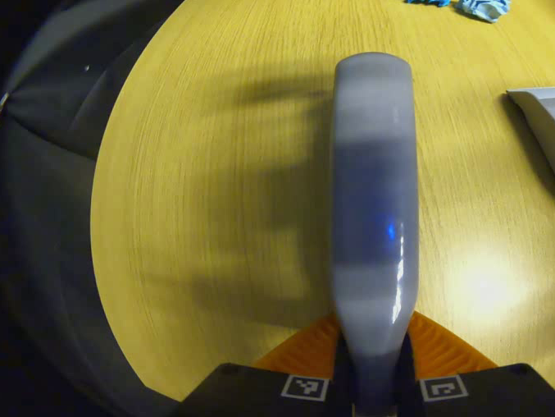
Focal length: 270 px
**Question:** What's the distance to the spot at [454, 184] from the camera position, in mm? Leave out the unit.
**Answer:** 129

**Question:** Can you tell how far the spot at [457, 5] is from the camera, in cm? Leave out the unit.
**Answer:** 13.7

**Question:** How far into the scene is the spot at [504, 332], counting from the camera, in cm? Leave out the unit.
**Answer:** 10.5

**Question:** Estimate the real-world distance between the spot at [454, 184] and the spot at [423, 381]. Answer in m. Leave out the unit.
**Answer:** 0.126

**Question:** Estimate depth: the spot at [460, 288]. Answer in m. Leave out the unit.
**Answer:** 0.121

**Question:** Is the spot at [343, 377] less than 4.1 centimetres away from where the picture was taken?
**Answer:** no

